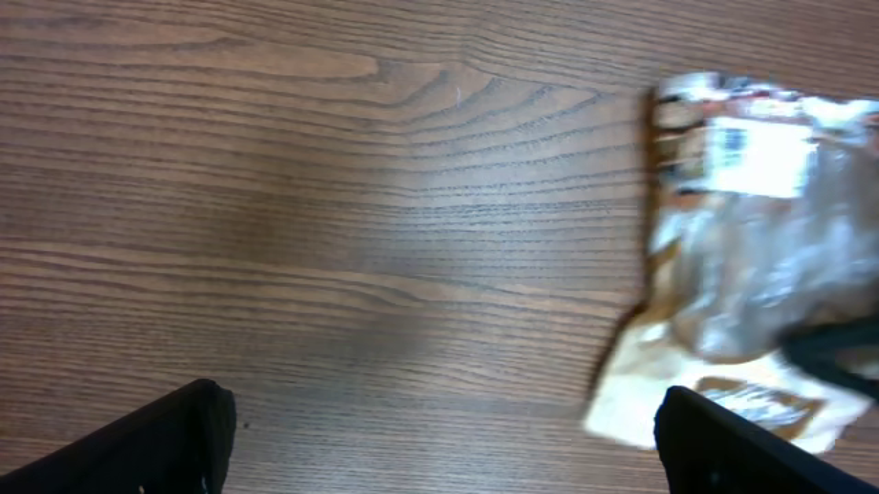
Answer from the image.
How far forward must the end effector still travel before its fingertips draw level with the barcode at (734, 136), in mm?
about 208 millimetres
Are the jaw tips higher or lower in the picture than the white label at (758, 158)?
lower
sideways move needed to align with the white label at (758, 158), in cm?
20.0 centimetres to the right
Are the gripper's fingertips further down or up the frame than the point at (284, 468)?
up
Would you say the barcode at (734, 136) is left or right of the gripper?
right
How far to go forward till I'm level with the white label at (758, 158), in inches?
about 8.1 inches
